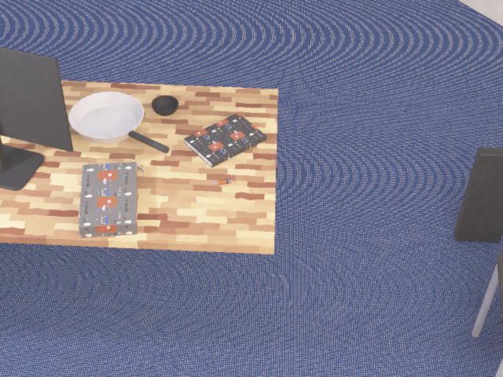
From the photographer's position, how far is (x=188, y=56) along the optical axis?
4.395 metres

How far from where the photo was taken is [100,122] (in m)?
2.591

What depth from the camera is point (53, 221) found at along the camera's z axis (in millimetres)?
2273

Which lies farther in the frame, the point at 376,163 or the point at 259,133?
the point at 376,163

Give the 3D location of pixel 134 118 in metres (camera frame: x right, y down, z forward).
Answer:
(-0.385, -0.228, 2.609)

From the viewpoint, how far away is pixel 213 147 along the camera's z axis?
249.6 cm

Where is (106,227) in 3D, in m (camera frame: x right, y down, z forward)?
(-0.402, 0.108, 2.211)

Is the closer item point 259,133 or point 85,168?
point 85,168

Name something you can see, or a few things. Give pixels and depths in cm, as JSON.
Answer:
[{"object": "pan", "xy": [110, 118], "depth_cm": 260.6}, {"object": "book", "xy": [225, 140], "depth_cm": 252.2}]

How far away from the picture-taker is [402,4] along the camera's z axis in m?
4.840

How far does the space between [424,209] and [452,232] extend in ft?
0.567

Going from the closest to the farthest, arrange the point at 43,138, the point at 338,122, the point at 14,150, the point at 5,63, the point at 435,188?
1. the point at 5,63
2. the point at 43,138
3. the point at 14,150
4. the point at 435,188
5. the point at 338,122

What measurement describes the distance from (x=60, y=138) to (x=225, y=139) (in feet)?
1.731

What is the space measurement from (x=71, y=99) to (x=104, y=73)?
1620mm

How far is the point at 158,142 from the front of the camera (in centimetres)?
243.1

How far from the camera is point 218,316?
3.119 m

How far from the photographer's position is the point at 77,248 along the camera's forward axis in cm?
335.9

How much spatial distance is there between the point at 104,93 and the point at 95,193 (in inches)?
18.87
